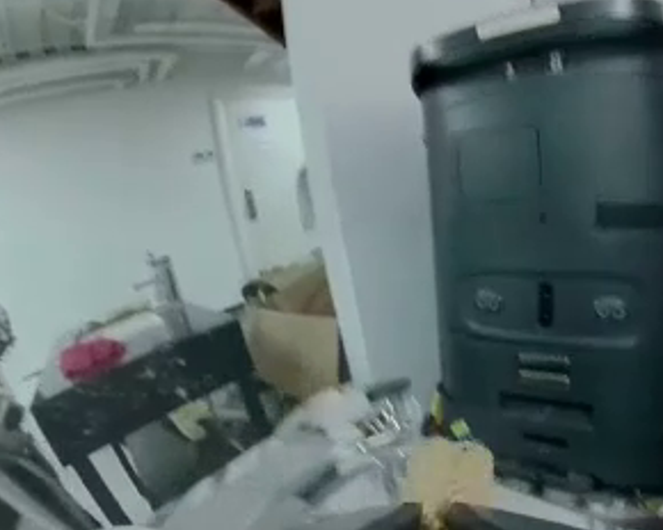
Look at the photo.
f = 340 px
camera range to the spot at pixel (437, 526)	8.6 cm
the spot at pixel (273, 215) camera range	380.0 cm
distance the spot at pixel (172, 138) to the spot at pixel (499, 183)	340.1 cm
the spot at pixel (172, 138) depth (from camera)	326.6 cm
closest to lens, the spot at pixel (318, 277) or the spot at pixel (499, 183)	the spot at pixel (499, 183)
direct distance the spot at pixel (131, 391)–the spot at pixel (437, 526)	78.6 cm
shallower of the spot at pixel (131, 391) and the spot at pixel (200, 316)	the spot at pixel (131, 391)
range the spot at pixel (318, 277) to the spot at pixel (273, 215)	259.0 cm
